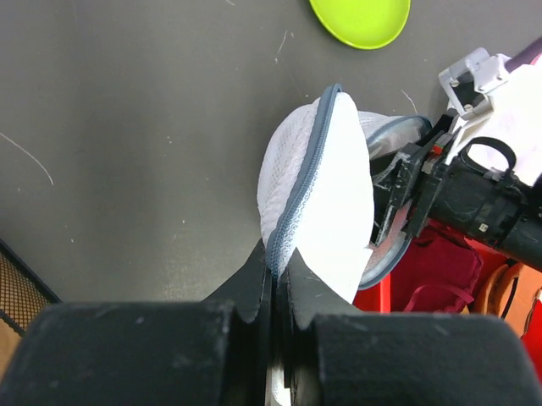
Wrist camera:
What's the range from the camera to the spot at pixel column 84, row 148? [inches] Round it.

12in.

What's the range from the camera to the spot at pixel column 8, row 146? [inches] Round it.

12in.

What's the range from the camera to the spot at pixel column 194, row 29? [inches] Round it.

14in.

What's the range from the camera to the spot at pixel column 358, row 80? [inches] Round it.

17in.

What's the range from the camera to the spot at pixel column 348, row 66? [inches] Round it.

16in.

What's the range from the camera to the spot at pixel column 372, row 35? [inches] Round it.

16in.

